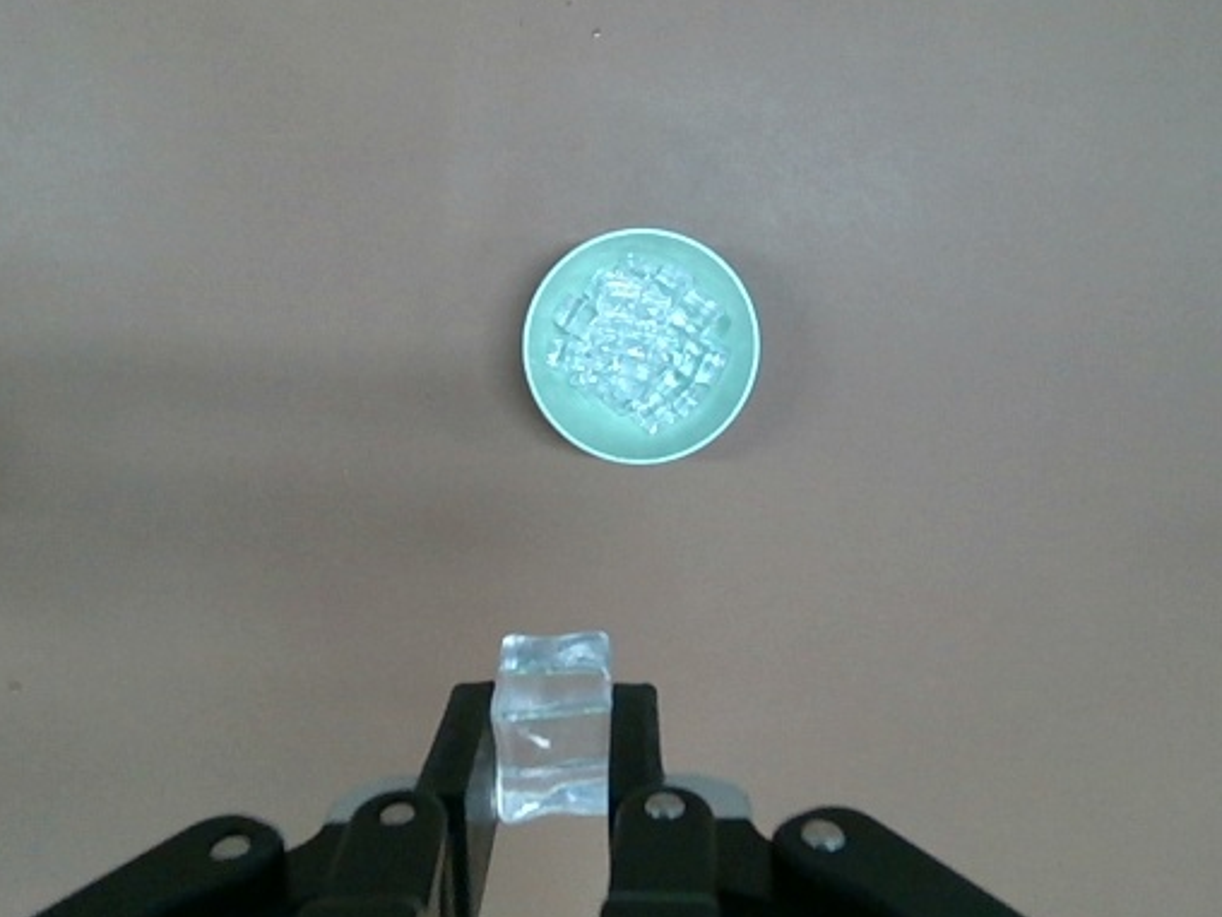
(1) If your backpack had only a little room left, which would be harder to squeeze in: the green bowl near (x=604, y=434) or the ice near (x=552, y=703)?
Solution: The green bowl.
(2) Suppose the ice gets the label 'larger item' and the green bowl near (x=604, y=434) gets 'smaller item'. Is that labeling mistaken?
Solution: Yes.
